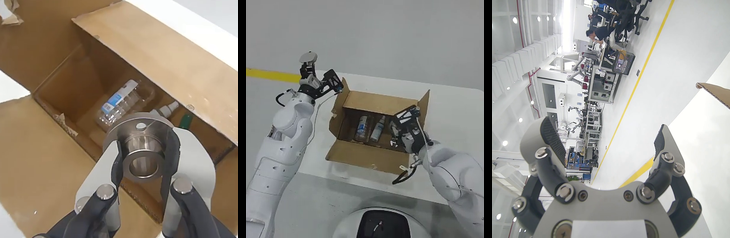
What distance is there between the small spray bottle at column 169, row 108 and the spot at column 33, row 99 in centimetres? 26
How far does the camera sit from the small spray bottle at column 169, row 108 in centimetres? 41
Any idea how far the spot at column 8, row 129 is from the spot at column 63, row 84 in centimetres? 14
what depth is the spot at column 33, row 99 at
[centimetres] 34
